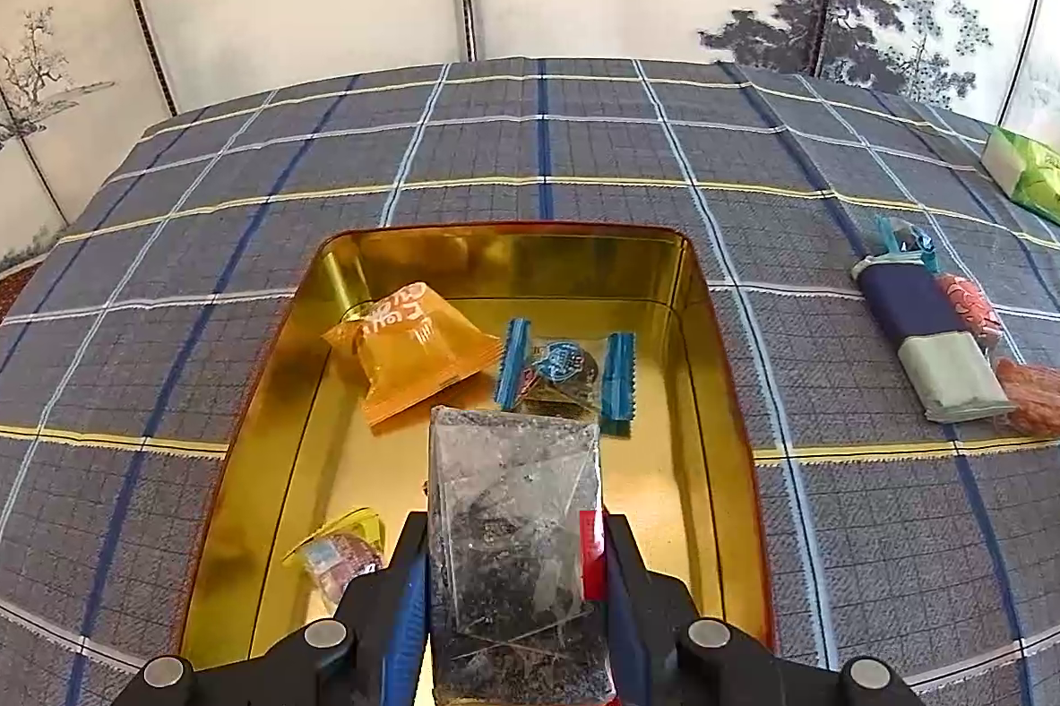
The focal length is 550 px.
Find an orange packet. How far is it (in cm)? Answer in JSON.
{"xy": [415, 343], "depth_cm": 23.3}
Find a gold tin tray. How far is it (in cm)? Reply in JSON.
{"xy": [305, 460], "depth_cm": 23.1}
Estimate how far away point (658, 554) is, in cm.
20.1
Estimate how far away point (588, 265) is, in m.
0.264
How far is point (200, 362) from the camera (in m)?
0.273
